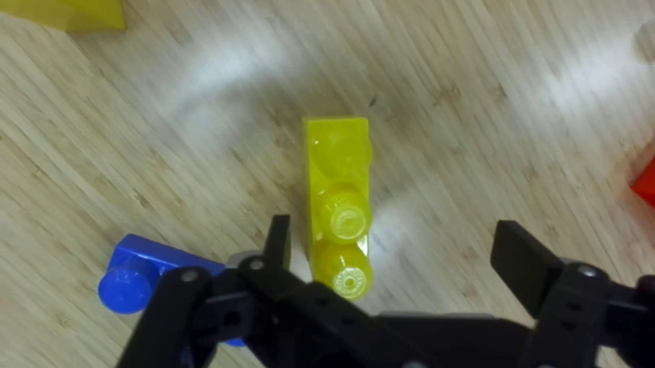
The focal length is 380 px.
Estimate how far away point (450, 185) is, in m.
0.239
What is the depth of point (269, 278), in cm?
10.8
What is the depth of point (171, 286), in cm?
10.1
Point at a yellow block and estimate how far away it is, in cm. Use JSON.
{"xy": [337, 136], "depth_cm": 17.2}
